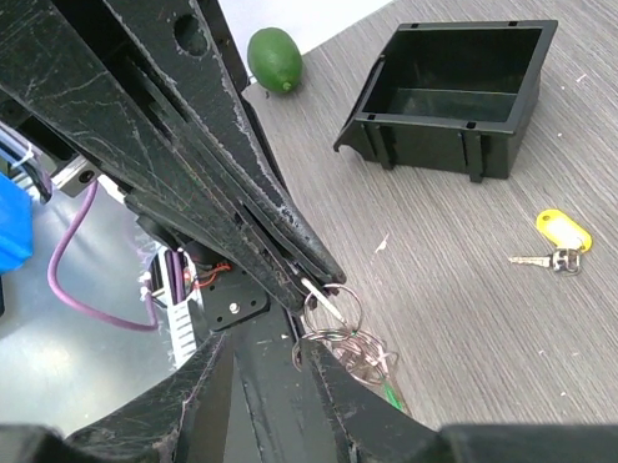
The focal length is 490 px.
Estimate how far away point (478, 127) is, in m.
0.39
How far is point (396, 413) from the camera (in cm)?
8.9
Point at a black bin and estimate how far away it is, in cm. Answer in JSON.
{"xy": [448, 97], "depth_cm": 51.0}
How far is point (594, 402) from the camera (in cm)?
34.8
